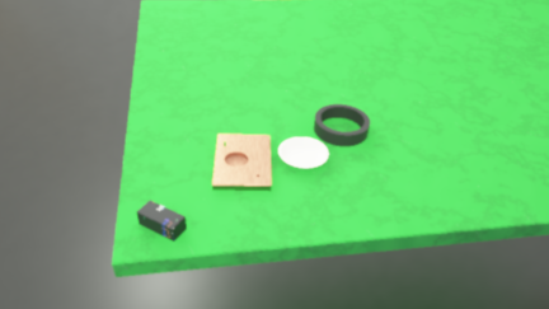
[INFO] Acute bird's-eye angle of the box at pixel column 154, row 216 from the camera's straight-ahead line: 62 deg
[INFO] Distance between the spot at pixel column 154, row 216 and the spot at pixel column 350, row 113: 40.6 centimetres
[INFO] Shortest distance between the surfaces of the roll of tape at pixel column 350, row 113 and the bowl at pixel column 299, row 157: 2.2 centimetres
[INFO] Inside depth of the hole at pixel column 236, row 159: 0.8 centimetres
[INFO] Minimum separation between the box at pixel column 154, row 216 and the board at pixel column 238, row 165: 8.3 centimetres
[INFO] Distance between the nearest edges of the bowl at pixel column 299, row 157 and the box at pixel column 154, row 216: 19.1 centimetres
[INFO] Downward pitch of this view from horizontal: 38 deg
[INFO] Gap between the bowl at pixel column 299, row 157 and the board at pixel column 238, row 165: 1.3 centimetres
